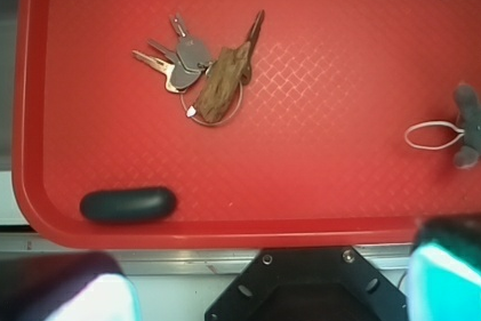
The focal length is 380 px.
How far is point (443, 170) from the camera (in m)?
0.292
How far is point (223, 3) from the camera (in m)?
0.299
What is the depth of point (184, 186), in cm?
28.6
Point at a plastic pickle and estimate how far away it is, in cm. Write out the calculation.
Position in the image: (128, 203)
Edge pixels: (80, 209), (176, 202)
Span in the image = sqrt((176 - 80)^2 + (209 - 202)^2) = 96 px
Real span ≈ 6.9 cm
Depth = focal length * real span / span in the image = 380 * 6.9 / 96 = 27.3 cm
